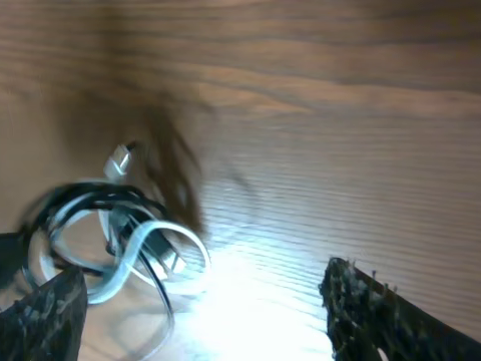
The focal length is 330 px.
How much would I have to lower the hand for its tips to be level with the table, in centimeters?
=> 16.9cm
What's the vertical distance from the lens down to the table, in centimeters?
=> 25.2cm
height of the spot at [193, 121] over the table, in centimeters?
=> 0.0cm
